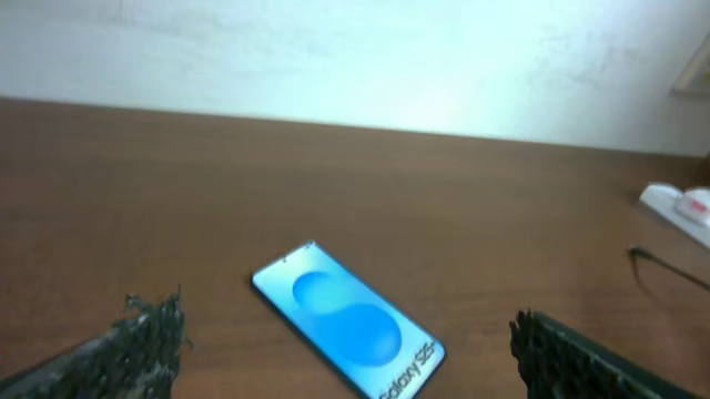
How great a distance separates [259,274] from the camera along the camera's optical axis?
0.310m

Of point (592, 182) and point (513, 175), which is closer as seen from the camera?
point (513, 175)

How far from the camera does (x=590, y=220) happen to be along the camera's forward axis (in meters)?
0.505

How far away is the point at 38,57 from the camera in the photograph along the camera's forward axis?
0.473 metres

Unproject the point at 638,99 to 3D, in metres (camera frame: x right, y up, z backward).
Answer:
(0.567, 0.202, -0.714)

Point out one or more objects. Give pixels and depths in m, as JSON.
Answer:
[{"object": "phone", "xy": [350, 321], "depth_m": 0.286}]

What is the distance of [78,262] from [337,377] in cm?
23.2

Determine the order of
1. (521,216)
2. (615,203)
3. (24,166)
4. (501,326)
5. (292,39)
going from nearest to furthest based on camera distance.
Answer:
(501,326), (24,166), (521,216), (292,39), (615,203)

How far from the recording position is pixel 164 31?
0.485 m

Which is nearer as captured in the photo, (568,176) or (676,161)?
(568,176)

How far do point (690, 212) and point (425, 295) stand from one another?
0.455m

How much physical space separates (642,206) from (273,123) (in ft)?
1.983

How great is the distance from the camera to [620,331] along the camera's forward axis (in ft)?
1.110

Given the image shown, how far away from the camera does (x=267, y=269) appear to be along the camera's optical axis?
0.315 m

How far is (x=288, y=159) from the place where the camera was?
0.490 m

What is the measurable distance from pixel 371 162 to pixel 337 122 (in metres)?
0.129

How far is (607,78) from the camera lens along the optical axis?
671 mm

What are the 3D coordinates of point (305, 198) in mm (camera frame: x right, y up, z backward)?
(-58, 1, -423)
